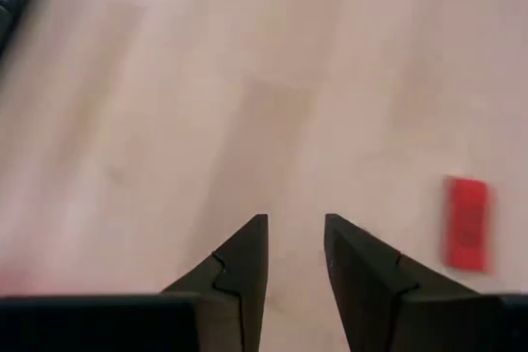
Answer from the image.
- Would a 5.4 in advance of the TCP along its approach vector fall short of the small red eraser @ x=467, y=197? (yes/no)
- No
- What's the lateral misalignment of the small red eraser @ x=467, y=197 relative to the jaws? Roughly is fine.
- Just about 0.10 m to the right.
